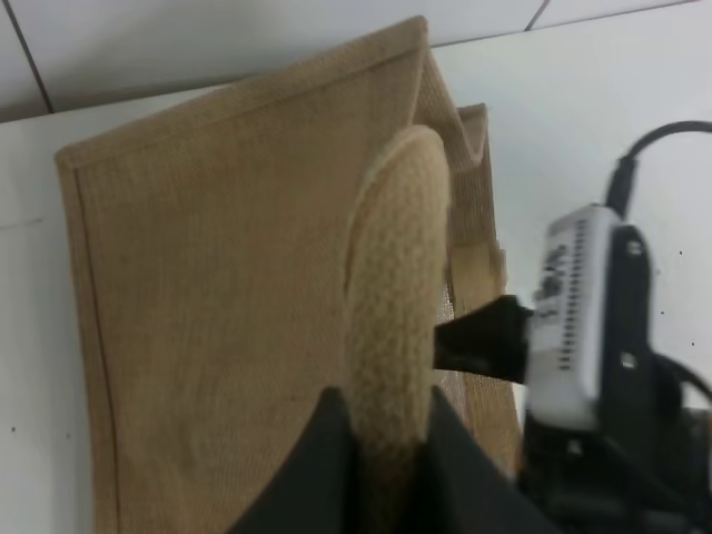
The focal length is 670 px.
Distance from the surface at column 20, row 383 to the surface at column 159, row 488?

Around 119 mm

what is distance between the surface at column 521, row 87 and the surface at column 530, row 223

Around 123 mm

What is the depth separation between the surface at column 20, row 383 and the surface at column 521, row 87, the farther of the two?

Around 137 mm

How far into the scene is the surface at column 159, row 488, counting from the camera?

Around 435 mm

Checking: how far is the surface at column 193, row 29 from my camera right now?

Around 483 mm

the camera and the surface at column 135, row 137 less than 270 mm apart? Write 1 for yes and 0 for no.

0

